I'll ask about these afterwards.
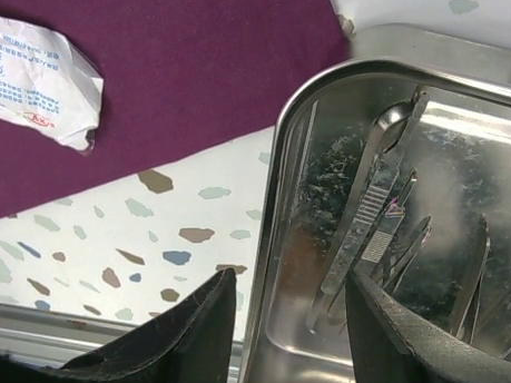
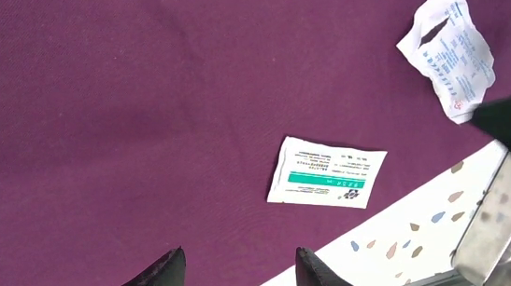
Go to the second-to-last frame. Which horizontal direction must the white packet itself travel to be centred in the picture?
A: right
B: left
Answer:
A
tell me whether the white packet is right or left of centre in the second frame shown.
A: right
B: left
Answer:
A
